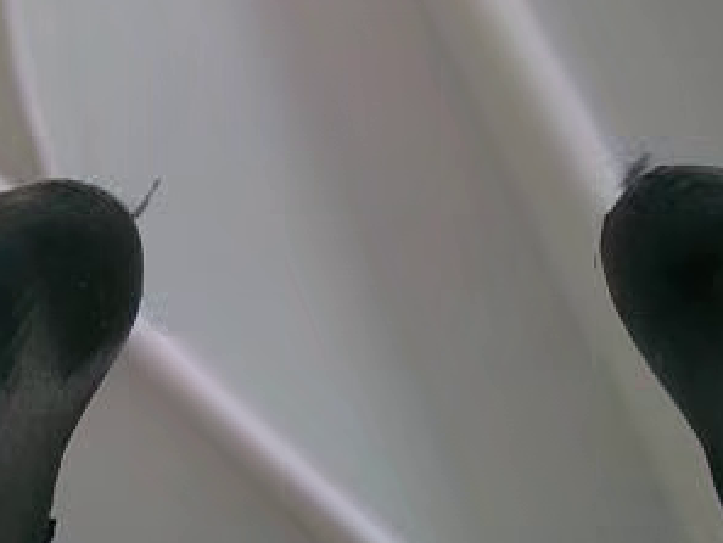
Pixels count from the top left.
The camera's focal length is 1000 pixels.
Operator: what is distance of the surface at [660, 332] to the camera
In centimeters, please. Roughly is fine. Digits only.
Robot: 9
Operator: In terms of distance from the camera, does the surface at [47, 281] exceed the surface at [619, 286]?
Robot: No.
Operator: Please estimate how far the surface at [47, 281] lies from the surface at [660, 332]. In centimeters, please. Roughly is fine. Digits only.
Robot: 5
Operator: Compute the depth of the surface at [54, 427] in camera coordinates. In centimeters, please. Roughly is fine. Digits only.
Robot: 8
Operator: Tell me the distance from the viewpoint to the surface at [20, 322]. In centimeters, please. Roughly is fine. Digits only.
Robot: 7
